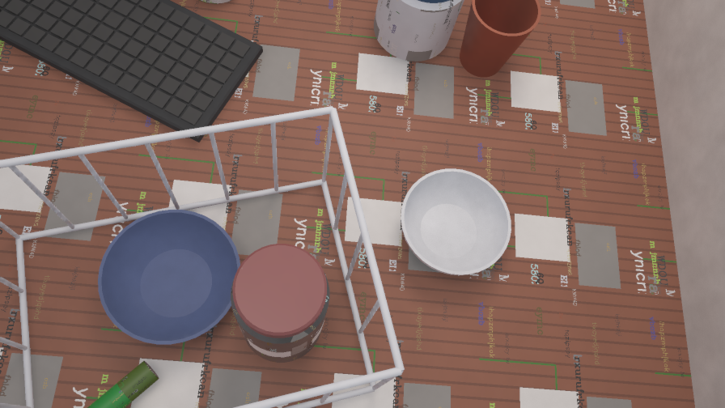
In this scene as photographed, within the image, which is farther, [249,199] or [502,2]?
[502,2]

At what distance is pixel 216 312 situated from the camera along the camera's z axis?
22.26 inches

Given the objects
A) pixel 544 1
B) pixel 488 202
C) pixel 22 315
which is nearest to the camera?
pixel 22 315

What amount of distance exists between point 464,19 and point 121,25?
388 mm

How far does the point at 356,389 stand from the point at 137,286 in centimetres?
22.5

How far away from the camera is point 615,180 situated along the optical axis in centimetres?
68.3

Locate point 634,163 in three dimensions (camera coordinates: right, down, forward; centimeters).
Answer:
(30.4, -4.5, 69.3)

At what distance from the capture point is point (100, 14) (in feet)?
2.190

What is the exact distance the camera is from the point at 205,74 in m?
0.657

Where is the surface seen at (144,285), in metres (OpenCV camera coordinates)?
(-0.205, 0.076, 0.582)

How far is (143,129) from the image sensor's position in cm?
64.3

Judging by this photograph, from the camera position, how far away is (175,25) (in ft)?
2.218

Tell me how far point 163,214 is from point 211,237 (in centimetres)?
4.9

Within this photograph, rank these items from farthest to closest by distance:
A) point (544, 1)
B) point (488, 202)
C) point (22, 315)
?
point (544, 1), point (488, 202), point (22, 315)

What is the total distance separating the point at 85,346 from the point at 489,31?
1.605 feet

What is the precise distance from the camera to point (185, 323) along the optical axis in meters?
0.568

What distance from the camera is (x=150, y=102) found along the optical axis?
63.7 cm

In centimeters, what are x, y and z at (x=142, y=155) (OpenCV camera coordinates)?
(-22.5, -4.9, 63.3)

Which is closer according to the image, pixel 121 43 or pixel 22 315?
pixel 22 315

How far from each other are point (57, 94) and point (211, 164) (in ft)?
0.587

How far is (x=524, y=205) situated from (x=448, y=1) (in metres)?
0.225

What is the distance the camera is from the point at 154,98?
63.8 cm

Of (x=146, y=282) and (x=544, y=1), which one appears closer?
(x=146, y=282)
